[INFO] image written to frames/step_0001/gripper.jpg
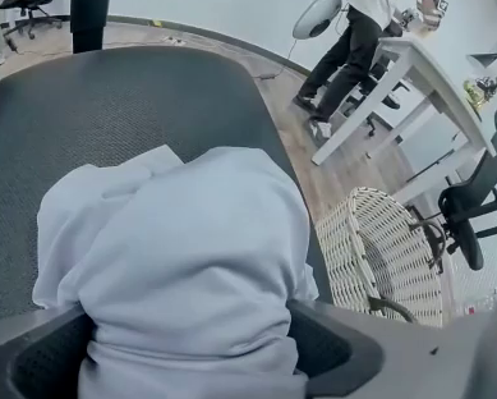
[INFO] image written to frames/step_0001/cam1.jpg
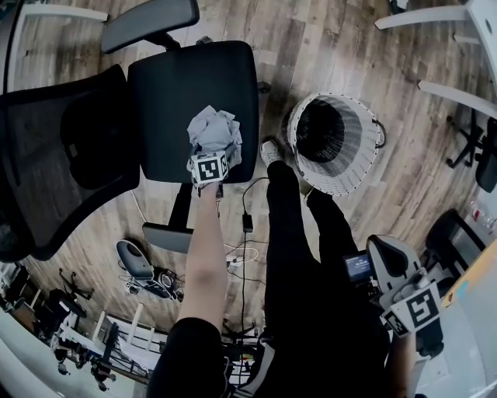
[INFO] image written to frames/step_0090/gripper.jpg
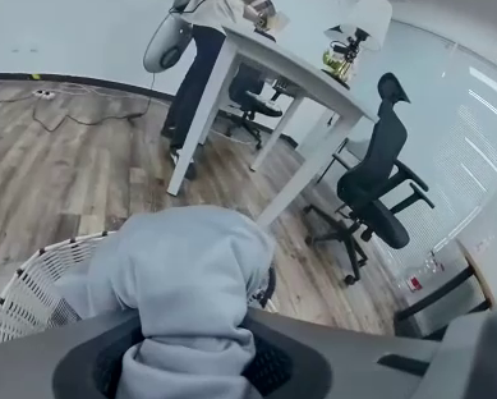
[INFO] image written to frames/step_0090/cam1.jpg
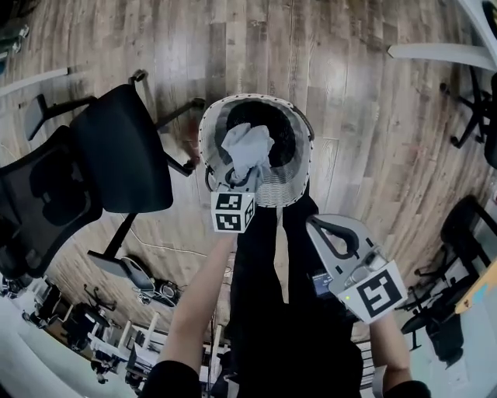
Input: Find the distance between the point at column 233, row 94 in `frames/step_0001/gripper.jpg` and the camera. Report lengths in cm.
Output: 22.5
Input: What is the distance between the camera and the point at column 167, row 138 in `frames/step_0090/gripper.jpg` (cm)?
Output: 131.7
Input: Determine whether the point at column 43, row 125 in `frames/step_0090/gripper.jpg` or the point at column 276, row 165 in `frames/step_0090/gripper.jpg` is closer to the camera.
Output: point at column 43, row 125 in `frames/step_0090/gripper.jpg`
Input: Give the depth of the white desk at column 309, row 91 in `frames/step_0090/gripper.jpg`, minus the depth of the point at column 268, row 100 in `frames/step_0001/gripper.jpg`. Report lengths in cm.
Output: -67.7
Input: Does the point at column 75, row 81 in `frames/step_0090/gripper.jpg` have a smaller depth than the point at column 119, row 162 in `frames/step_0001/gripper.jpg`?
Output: No.
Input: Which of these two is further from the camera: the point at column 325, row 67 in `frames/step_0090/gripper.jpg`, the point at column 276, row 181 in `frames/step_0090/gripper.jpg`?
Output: point at column 276, row 181 in `frames/step_0090/gripper.jpg`
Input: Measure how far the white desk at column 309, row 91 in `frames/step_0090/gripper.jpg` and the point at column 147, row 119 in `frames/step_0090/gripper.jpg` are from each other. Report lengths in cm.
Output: 131.1
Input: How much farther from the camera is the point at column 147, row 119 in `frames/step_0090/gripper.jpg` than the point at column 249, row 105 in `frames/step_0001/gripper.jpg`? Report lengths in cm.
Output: 116.3
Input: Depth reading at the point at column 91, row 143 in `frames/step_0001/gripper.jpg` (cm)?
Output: 13.2
